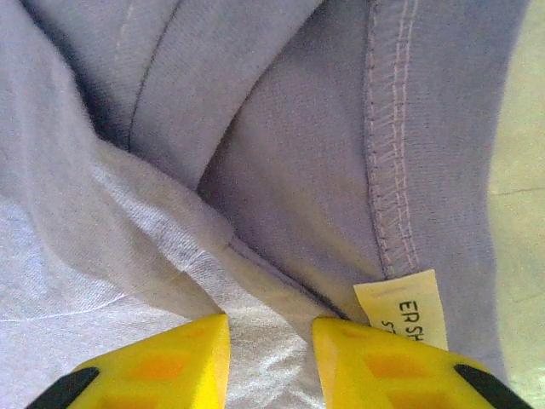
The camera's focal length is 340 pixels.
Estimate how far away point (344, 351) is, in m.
0.07
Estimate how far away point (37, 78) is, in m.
0.07
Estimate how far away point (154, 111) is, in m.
0.07
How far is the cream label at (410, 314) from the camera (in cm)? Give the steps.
Actual span ≈ 1.7 cm
Edges: (370, 323), (442, 308)
Apparent span = √((442 - 370)² + (323 - 308)²) = 74 px
Depth = focal length × actual span / apparent span = 340 × 1.7 / 74 = 7.8 cm
